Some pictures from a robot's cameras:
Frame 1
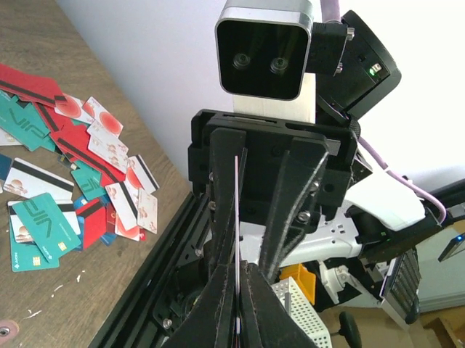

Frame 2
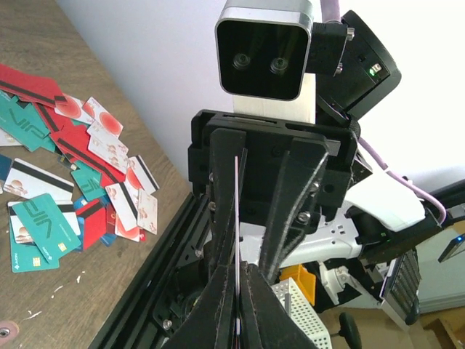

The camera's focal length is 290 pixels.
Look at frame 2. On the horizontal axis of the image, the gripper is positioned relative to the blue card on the right.
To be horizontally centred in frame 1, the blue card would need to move right.
